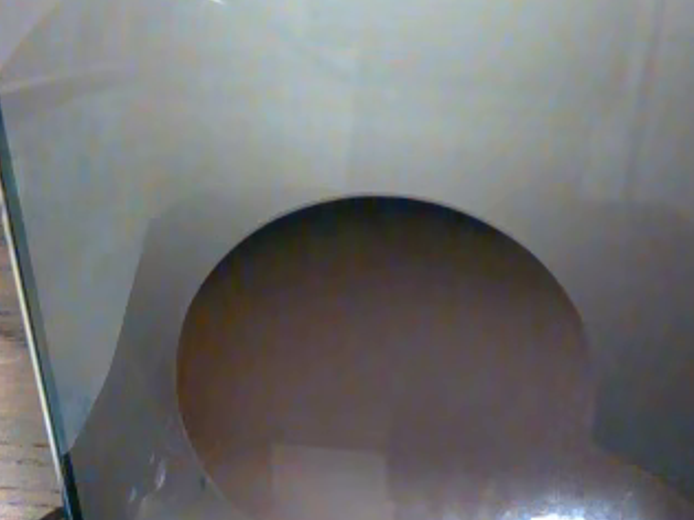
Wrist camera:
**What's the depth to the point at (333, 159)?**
7.0 cm

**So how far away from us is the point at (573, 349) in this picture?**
7.4 cm

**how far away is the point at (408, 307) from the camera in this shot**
7.4 cm

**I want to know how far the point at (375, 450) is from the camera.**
8.0 cm

